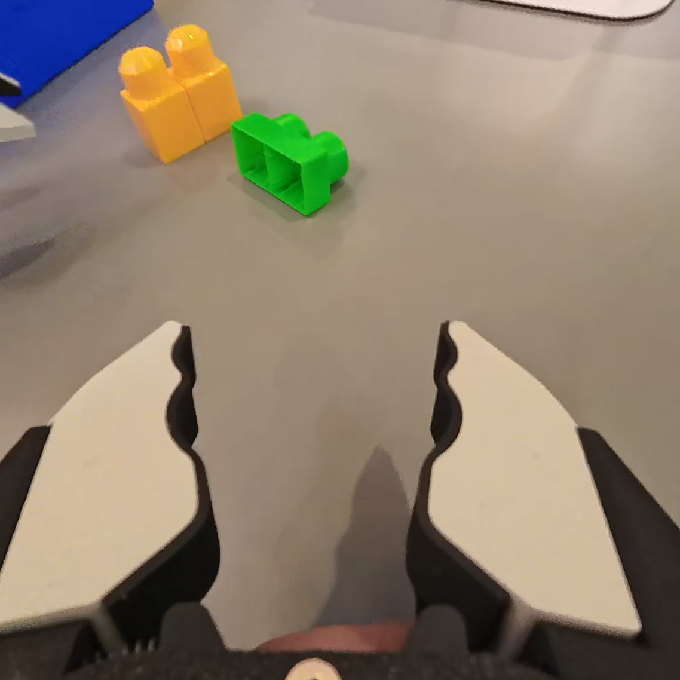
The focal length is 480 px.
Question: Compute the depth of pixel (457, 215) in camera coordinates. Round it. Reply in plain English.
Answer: The distance from the camera to pixel (457, 215) is 26 cm.

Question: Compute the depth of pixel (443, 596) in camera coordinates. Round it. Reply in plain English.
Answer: The distance from the camera to pixel (443, 596) is 7 cm.

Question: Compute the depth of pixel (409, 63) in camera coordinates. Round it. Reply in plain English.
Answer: The distance from the camera to pixel (409, 63) is 35 cm.

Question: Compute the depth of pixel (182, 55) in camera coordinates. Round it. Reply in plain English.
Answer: The distance from the camera to pixel (182, 55) is 29 cm.

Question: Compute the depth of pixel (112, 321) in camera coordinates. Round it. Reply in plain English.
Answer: The distance from the camera to pixel (112, 321) is 25 cm.

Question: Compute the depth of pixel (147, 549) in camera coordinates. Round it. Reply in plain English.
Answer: The distance from the camera to pixel (147, 549) is 6 cm.

